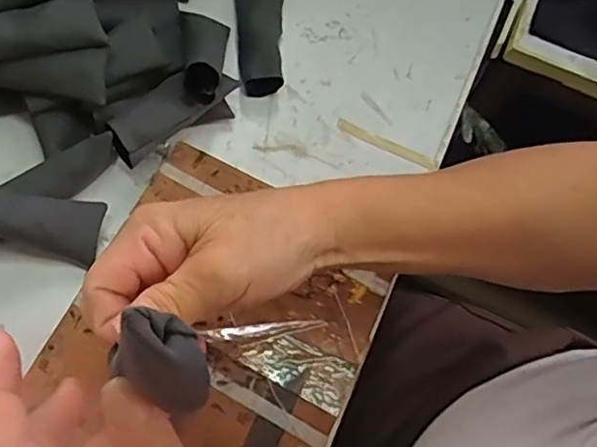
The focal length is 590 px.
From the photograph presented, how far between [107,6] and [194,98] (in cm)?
10.3

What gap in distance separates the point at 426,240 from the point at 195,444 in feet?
0.602

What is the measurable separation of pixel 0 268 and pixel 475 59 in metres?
0.399

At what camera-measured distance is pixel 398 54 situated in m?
0.499

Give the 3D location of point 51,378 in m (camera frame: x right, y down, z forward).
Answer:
(-0.152, 0.096, 0.357)

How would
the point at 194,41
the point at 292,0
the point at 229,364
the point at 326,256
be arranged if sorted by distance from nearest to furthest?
the point at 326,256, the point at 229,364, the point at 194,41, the point at 292,0

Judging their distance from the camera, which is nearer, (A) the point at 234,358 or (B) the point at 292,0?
(A) the point at 234,358

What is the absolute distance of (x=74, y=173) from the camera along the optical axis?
0.387 meters

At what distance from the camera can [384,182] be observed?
0.299m

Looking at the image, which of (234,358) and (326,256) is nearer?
(326,256)

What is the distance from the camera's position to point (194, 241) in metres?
0.247

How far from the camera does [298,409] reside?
37.8 cm

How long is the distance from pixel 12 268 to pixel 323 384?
21.8cm

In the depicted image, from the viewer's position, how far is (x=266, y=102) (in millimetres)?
467

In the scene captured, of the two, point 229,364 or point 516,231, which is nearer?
point 516,231

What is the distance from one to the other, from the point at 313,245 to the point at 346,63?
0.266 m

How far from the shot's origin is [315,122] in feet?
1.530

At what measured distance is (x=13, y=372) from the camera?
0.185 meters

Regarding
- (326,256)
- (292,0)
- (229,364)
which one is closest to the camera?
(326,256)

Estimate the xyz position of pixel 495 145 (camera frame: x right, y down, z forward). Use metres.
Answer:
(0.185, -0.078, 0.606)

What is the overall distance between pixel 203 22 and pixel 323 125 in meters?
0.129

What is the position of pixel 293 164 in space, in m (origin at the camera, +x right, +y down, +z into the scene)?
(-0.005, -0.045, 0.449)

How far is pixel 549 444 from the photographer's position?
35.3 centimetres
